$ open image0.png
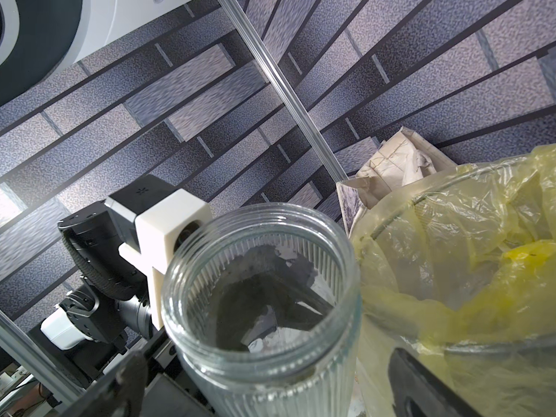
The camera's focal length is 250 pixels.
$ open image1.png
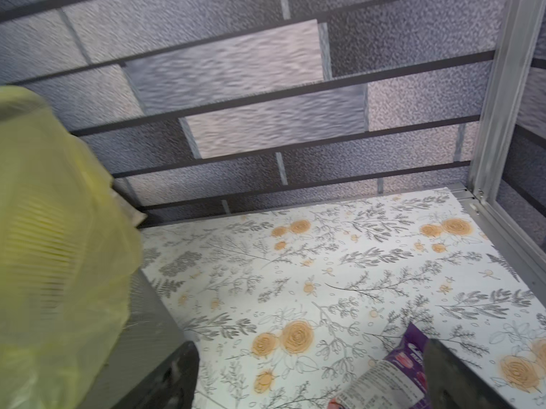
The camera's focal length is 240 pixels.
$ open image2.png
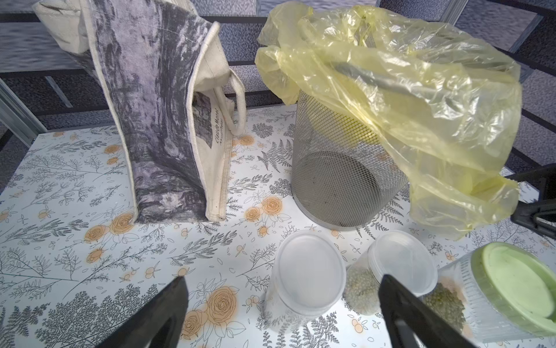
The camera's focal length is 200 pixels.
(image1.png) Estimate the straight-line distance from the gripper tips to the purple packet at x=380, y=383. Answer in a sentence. I'd put it at 0.146 meters.
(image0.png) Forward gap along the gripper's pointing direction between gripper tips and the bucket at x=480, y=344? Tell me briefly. 0.047 meters forward.
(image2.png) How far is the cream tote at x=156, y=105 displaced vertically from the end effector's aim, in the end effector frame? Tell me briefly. About 0.045 meters up.
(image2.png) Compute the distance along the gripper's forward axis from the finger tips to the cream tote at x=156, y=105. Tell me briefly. 0.214 meters from the fingertips.
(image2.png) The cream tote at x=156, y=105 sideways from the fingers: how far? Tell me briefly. Probably 0.170 meters to the left.
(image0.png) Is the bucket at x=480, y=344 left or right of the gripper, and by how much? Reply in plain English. 0.137 meters to the right to line up with the bucket at x=480, y=344.
